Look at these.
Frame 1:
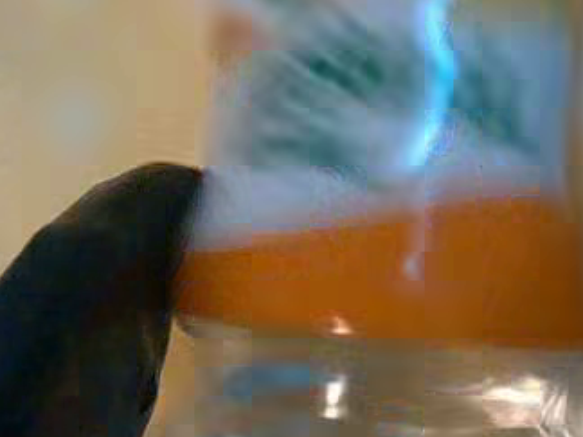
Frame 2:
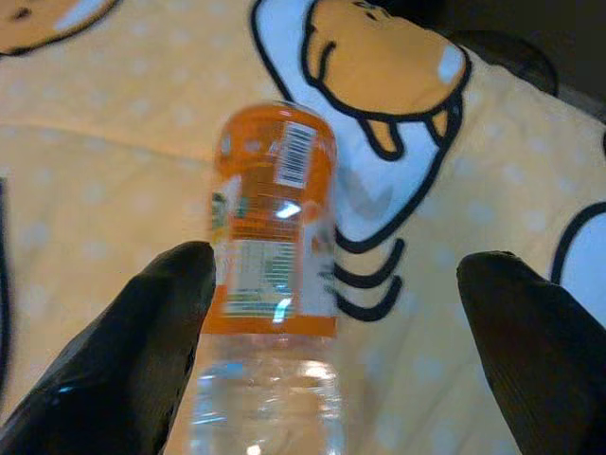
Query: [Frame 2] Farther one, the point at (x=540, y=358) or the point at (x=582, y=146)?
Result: the point at (x=582, y=146)
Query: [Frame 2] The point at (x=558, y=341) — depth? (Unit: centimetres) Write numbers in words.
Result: seven centimetres
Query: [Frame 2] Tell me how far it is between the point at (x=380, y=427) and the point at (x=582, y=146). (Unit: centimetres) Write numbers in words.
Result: twenty centimetres
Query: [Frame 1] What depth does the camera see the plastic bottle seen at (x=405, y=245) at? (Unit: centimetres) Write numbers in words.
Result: eight centimetres
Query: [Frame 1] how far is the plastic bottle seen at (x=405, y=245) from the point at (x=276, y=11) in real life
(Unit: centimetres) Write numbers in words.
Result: three centimetres
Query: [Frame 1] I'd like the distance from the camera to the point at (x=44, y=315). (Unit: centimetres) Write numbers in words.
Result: seven centimetres
